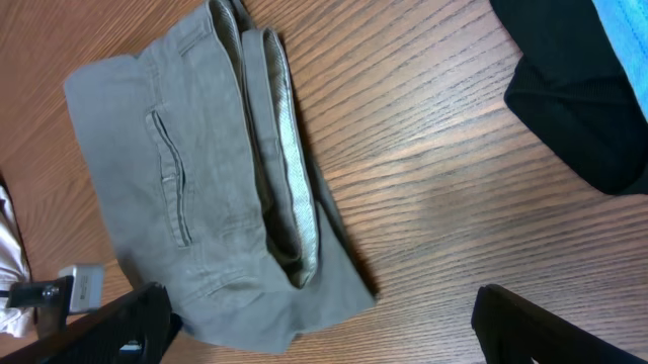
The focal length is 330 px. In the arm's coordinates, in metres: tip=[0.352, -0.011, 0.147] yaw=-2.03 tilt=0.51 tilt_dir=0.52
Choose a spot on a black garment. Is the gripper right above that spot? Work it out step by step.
Black garment: pixel (568, 96)
Spot straight below the gripper: (414, 199)
Offset right in the image ≈ 0.082 m
Offset up in the image ≈ 0.067 m
Image right, in the arm's axes = (cos(yaw), sin(yaw)) = (cos(-2.03), sin(-2.03)) = (-0.443, -0.896)
Image up, in the arm's axes = (-sin(yaw), cos(yaw)) = (0.896, -0.443)
Move = offset right × image right + offset up × image up = 0.082 × (-0.443, -0.896) + 0.067 × (0.896, -0.443) = (0.024, -0.103) m
Target = tip + move = (0.352, -0.011) + (0.024, -0.103) = (0.376, -0.114) m
Distance to move = √(0.024² + (-0.103)²) = 0.106 m
Lined up (within 0.02 m)? 0.106 ≥ 0.02, so no
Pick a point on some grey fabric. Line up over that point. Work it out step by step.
Grey fabric: pixel (189, 156)
Spot straight below the gripper: (414, 199)
Offset right in the image ≈ -0.191 m
Offset up in the image ≈ 0.026 m
Image right, in the arm's axes = (cos(yaw), sin(yaw)) = (cos(-2.03), sin(-2.03)) = (-0.443, -0.896)
Image up, in the arm's axes = (-sin(yaw), cos(yaw)) = (0.896, -0.443)
Move = offset right × image right + offset up × image up = -0.191 × (-0.443, -0.896) + 0.026 × (0.896, -0.443) = (0.108, 0.160) m
Target = tip + move = (0.352, -0.011) + (0.108, 0.160) = (0.460, 0.149) m
Distance to move = √(0.108² + 0.160²) = 0.193 m
Lined up already (within 0.02 m)? 0.193 ≥ 0.02, so no
